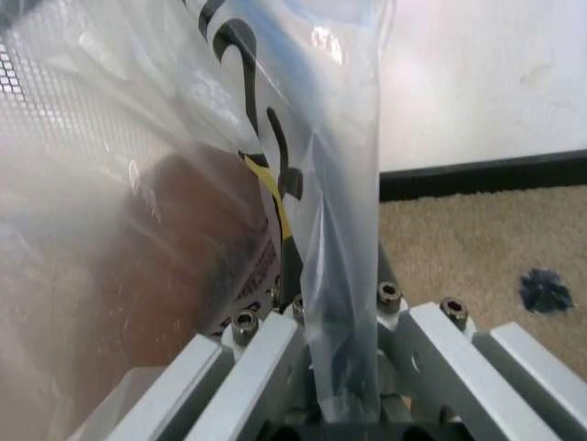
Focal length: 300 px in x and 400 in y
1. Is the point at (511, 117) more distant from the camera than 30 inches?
No.
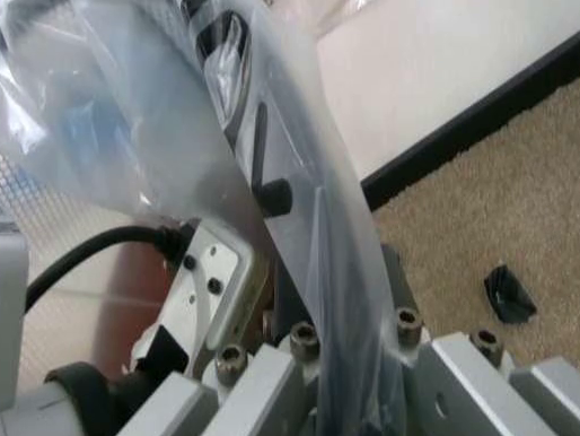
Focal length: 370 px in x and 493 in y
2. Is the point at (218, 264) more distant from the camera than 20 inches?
No.
